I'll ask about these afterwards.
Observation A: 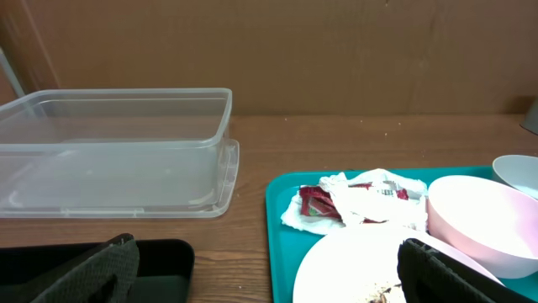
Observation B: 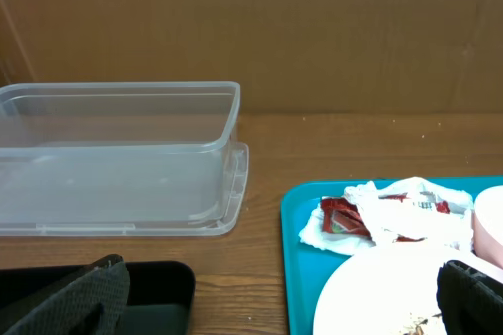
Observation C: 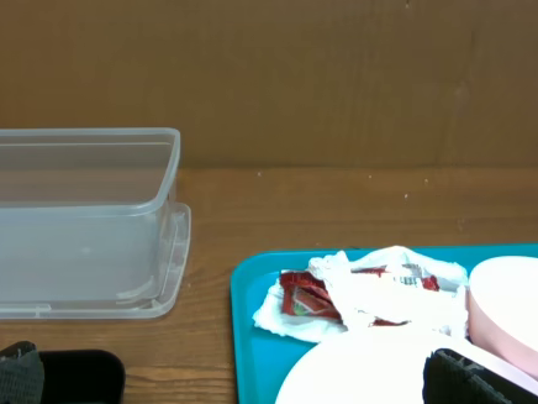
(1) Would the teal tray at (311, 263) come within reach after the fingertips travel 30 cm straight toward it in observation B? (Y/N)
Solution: Y.
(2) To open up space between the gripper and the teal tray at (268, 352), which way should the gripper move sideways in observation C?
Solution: Left.
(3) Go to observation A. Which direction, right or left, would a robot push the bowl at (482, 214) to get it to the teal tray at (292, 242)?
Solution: Left.
